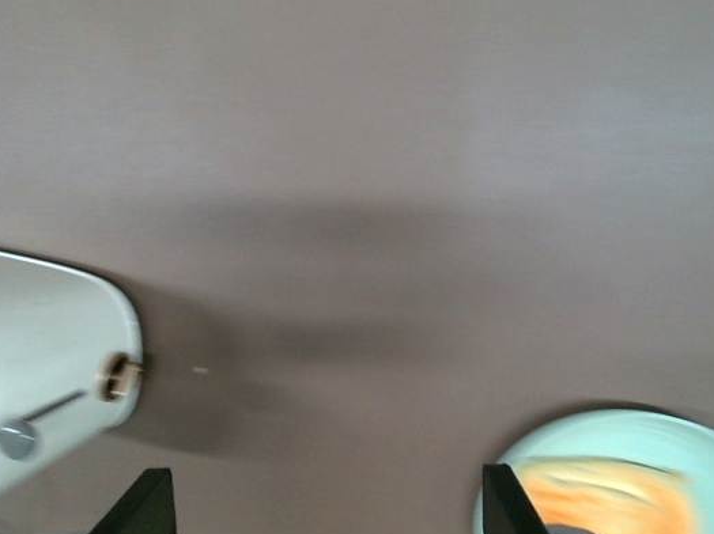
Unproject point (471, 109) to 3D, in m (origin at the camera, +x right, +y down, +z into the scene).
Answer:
(0.076, -0.105, 0.352)

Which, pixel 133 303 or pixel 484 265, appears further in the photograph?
pixel 133 303

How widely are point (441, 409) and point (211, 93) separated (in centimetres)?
29.1

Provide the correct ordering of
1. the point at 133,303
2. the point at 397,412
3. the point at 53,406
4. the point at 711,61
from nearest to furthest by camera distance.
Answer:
the point at 711,61, the point at 53,406, the point at 397,412, the point at 133,303

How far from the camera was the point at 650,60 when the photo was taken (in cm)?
32.2

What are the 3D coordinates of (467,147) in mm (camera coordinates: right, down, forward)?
(75, -81, 356)

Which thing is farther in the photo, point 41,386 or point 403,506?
point 403,506

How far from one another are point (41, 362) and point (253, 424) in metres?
0.17

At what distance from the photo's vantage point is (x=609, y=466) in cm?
35.0

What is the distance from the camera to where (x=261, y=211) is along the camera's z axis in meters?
0.40

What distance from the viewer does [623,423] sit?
0.35m

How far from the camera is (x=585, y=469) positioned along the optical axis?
1.156 feet

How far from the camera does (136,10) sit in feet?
1.30

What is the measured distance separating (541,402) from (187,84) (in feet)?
1.15

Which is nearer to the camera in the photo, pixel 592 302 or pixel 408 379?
pixel 592 302

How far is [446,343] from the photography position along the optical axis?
0.38m

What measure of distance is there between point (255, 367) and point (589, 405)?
253 mm

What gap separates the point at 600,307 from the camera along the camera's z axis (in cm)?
35.0

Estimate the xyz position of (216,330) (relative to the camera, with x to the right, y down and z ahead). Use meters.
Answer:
(-0.113, 0.052, 0.423)

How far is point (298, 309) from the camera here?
403 mm

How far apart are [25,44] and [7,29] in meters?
0.02

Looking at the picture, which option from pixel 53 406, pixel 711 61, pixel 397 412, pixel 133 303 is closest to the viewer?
pixel 711 61

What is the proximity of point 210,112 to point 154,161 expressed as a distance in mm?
61
